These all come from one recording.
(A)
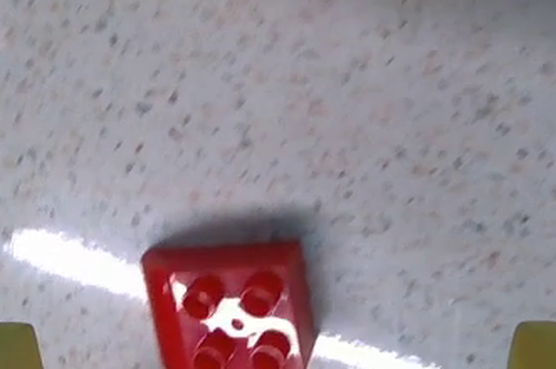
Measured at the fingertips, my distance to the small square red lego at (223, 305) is 85mm.
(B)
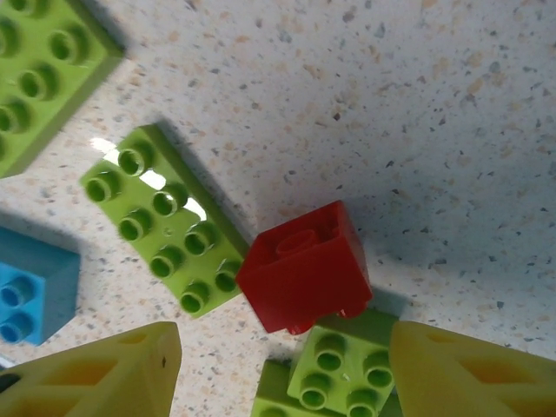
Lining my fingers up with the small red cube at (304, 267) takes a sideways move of 5mm to the right.
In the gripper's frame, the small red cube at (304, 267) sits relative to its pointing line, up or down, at 21mm up.
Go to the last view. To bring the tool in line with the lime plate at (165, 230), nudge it left.
